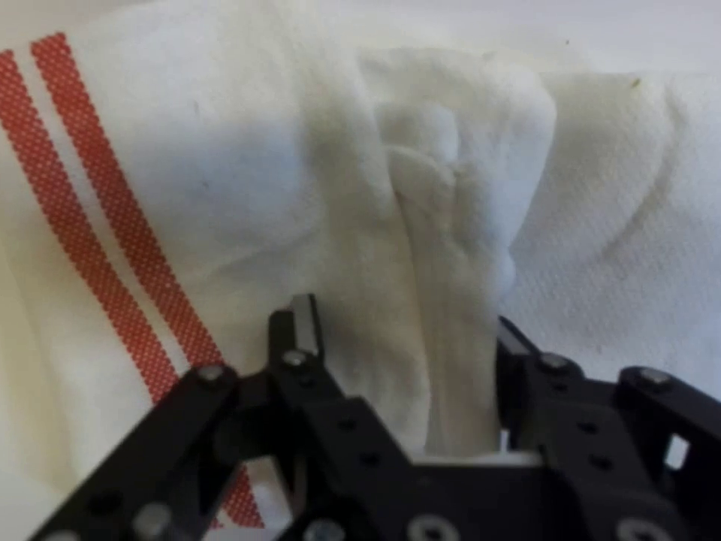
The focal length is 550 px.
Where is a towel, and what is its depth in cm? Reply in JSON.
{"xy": [236, 164], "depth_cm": 14.7}
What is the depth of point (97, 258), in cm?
15.8
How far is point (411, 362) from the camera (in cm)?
15.3
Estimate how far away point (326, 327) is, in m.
0.16
